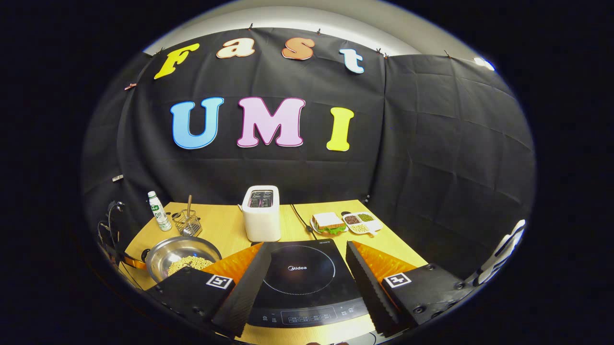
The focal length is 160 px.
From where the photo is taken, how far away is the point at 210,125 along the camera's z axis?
64.4cm

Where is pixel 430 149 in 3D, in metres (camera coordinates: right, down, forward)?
(0.746, -0.186, 0.703)

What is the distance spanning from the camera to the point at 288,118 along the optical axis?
0.762m

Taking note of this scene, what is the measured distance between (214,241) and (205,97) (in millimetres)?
784

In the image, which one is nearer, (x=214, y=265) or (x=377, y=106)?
(x=214, y=265)

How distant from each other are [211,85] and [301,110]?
1.758 ft

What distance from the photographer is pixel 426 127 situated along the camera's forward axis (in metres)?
0.704

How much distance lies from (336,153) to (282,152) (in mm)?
324

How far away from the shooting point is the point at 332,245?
451 millimetres

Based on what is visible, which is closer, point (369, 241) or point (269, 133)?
point (369, 241)

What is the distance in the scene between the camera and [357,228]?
1.930 ft

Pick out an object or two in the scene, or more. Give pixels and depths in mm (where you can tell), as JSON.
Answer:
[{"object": "induction cooktop", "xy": [300, 278], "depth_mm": 311}, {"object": "desk", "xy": [226, 228], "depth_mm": 573}, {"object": "pot", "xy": [182, 253]}, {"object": "small divided dish", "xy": [360, 223], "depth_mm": 624}, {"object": "sandwich", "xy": [328, 223], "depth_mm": 583}, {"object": "toaster", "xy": [261, 213], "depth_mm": 469}]

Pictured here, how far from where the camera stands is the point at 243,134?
28.37 inches

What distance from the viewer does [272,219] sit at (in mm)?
488

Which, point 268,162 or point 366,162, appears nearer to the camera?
point 268,162

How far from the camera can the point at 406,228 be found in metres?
0.865

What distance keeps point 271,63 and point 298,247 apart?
38.89 inches

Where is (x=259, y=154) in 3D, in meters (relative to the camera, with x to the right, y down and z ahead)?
(-0.251, -0.131, 0.788)
